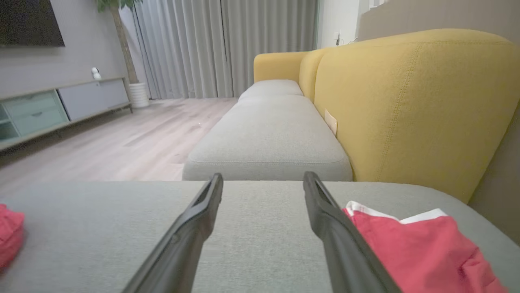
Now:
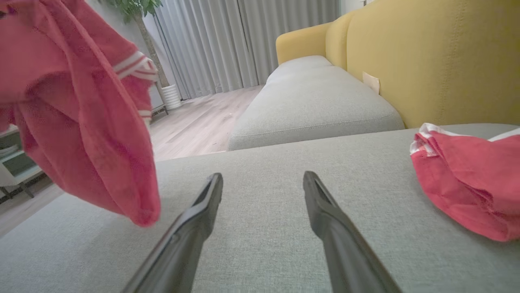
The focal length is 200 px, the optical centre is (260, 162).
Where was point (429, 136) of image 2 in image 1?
[352, 214]
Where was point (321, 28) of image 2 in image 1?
[297, 56]
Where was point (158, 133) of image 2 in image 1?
[117, 133]
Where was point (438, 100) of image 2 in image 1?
[380, 156]
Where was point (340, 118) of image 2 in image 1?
[296, 158]
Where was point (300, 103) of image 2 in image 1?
[262, 135]
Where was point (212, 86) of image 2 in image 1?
[185, 90]
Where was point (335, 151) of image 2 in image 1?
[278, 204]
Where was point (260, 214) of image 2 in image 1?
hidden
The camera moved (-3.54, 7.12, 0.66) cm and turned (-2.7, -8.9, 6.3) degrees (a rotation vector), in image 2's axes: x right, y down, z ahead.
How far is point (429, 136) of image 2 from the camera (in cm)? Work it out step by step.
In image 1: (352, 214)
Lens distortion: small
Corrected for the turn = (352, 214) rotated by (2.7, 8.9, -6.3) degrees = (397, 195)
Shift in y = 195 − 136 = 59 px
Pixels from centre = 195 − 162 = 33 px
Depth = (focal length × move down − pixels from centre × move ahead) ÷ shift = (200 × 7.12 − 33 × 0.66) ÷ 59 = (1424 − 21.78) ÷ 59 = 1402.22 ÷ 59 = 23.8 cm
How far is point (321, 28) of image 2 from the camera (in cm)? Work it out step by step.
In image 1: (297, 56)
Lens distortion: small
Corrected for the turn = (297, 56) rotated by (2.7, 8.9, -6.3) degrees = (318, 34)
Shift in y = 34 − 28 = 6 px, too small to triangulate
Depth by eye ≈ 234.4 cm
